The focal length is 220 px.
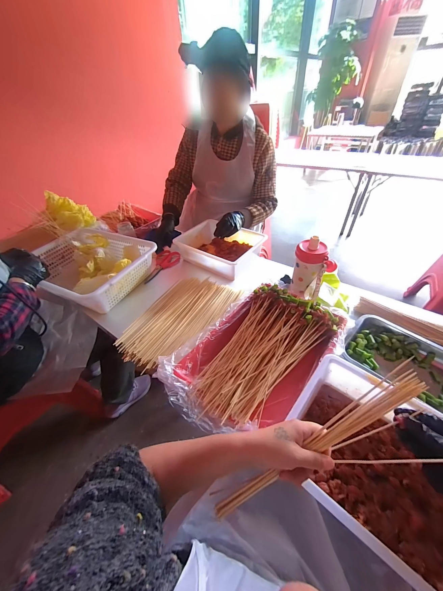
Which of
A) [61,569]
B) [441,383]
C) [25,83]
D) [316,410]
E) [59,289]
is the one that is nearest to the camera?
[61,569]

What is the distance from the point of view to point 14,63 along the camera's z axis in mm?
1162

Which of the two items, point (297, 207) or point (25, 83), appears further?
point (297, 207)

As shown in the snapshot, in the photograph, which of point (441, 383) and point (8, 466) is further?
point (8, 466)

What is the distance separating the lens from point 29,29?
3.851 ft

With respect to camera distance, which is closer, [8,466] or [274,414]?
[274,414]

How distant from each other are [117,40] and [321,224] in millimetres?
2181

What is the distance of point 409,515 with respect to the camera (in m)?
0.344

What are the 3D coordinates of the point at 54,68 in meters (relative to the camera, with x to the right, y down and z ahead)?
(-1.019, -1.385, 1.342)

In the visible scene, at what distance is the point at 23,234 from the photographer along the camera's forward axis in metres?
0.926

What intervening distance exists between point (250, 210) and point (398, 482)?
0.932 metres

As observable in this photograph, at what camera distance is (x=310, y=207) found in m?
2.304

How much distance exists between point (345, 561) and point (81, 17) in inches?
103.83

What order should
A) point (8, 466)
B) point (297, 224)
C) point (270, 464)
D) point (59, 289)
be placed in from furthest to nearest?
point (297, 224) > point (8, 466) > point (59, 289) > point (270, 464)

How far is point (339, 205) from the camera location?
2096mm

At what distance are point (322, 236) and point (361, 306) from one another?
1755mm

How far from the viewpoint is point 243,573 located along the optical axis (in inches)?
8.83

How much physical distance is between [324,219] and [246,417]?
227.6 centimetres

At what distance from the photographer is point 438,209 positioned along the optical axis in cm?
161.7

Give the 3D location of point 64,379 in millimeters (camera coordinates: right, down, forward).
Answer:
(-519, 278, 731)

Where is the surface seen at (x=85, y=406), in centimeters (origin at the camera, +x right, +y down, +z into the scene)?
(-57.5, 47.2, 93.5)

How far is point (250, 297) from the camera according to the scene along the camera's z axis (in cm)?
64.8

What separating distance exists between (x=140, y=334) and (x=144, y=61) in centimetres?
222.9
